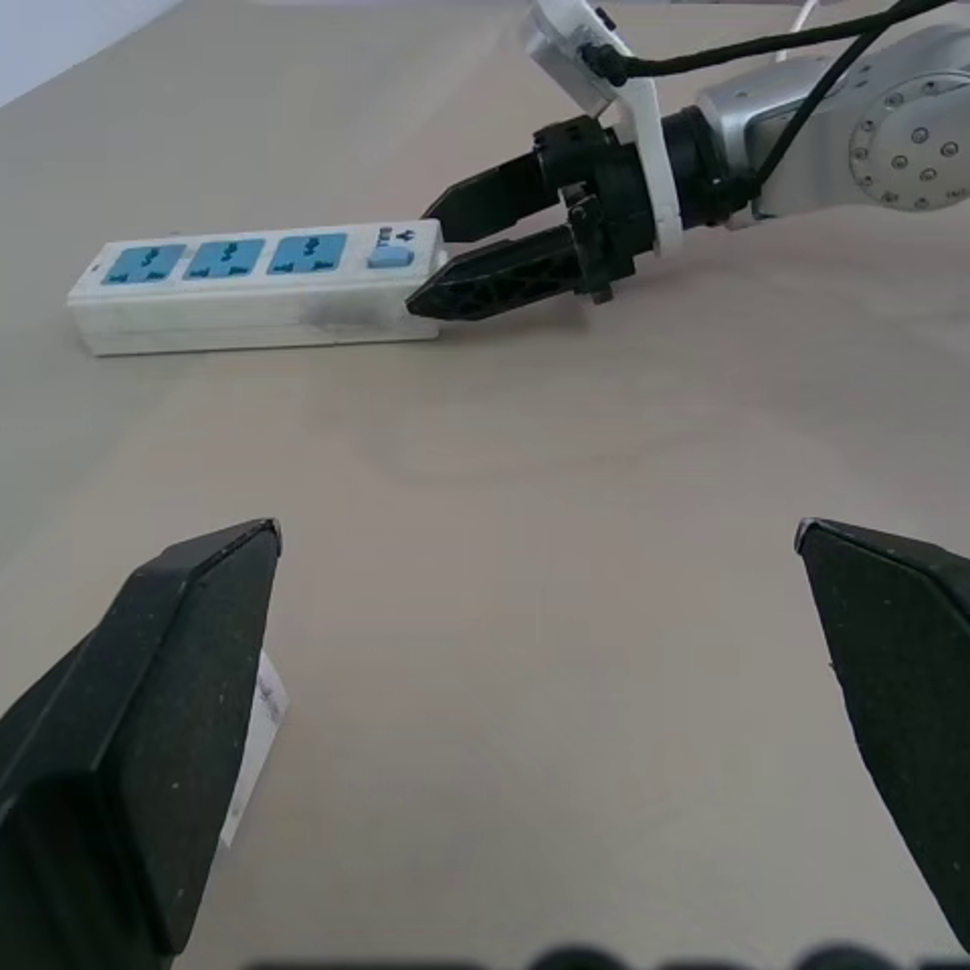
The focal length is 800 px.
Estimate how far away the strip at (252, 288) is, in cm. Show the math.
Real span ≈ 16.4 cm
Opposite edges: (67, 298), (424, 280)
Span in the image = √((424 − 67)² + (298 − 280)²) = 357 px
Depth = focal length × real span / span in the image = 800 × 16.4 / 357 = 36.8 cm
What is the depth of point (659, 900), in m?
0.193
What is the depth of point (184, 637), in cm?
7.2
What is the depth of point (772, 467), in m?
0.289
